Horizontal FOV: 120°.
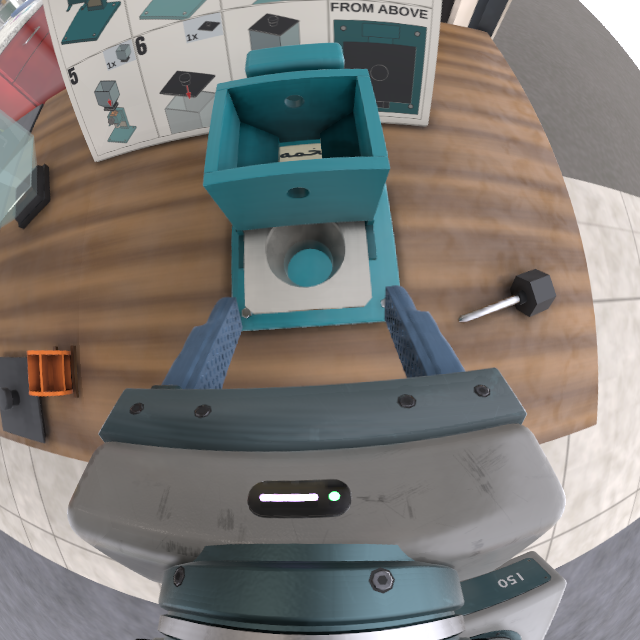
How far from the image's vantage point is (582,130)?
3.816 feet

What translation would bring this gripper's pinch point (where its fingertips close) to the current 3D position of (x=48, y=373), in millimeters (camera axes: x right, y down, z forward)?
(-289, 65, 73)

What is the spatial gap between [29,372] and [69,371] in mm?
51

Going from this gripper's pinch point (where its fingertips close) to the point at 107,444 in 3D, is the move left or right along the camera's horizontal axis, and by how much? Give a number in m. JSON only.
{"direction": "left", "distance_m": 0.049}

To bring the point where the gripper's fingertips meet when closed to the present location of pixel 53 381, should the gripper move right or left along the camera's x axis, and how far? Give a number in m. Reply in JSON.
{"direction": "left", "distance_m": 0.286}

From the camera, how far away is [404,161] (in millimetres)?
283

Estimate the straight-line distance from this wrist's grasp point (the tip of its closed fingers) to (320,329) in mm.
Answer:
106

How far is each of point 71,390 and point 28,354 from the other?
0.210 feet

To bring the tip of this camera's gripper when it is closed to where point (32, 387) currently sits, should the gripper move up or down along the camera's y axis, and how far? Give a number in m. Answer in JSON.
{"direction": "down", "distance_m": 0.079}

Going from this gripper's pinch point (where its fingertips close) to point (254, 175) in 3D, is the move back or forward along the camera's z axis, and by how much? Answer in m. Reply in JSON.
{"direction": "back", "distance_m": 0.059}

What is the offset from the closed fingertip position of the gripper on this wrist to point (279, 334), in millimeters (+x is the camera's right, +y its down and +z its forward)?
(-31, 20, 105)

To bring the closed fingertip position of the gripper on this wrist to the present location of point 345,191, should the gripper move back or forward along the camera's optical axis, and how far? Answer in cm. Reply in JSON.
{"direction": "back", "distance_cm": 4.3}

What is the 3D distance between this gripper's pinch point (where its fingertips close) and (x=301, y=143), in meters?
0.144

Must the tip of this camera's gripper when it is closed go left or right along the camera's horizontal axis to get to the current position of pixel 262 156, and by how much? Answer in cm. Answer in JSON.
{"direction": "left", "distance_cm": 2.6}

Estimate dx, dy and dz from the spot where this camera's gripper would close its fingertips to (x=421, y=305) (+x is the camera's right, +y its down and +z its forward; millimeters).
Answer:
(97, -6, 104)

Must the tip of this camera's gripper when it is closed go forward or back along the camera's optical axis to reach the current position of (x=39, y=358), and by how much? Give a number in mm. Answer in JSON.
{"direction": "forward", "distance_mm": 57}

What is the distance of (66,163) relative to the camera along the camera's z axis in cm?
30.1

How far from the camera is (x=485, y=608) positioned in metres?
0.188

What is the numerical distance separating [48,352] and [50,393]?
0.042 meters

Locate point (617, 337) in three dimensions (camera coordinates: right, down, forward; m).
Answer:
(1.524, 0.090, 1.043)
